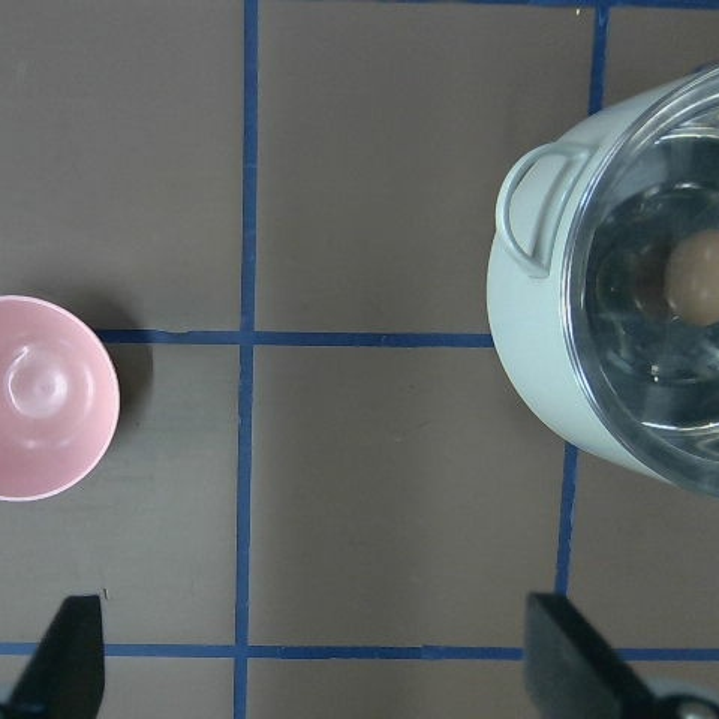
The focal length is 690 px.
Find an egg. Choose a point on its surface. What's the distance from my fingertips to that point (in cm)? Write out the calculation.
Where the fingertips would meet: at (309, 610), depth ~ 16.0 cm
Egg: at (698, 262), depth ~ 42.9 cm
Ahead = object depth - fingertip depth = 42.9 - 16.0 = 26.9 cm
Right of the fingertips ~ 26.2 cm
Down from the fingertips ~ -11.8 cm
Total distance = sqrt(ahead**2 + right**2 + down**2) = sqrt(26.9**2 + 26.2**2 + (-11.8)**2) = 39.4 cm
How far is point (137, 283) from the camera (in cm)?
49.5
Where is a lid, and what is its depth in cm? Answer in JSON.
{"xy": [646, 277], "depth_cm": 45.7}
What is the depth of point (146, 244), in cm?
49.2
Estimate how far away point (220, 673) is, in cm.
52.7
